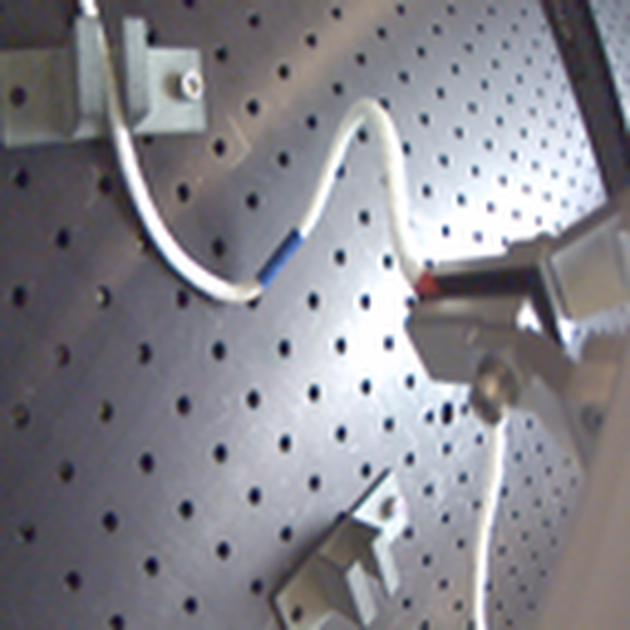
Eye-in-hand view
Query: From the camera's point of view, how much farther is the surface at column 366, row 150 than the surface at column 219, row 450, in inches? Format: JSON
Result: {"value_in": 1.5}
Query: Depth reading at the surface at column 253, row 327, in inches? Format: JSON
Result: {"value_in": 9.4}
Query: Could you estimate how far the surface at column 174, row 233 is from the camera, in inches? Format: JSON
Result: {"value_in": 8.5}
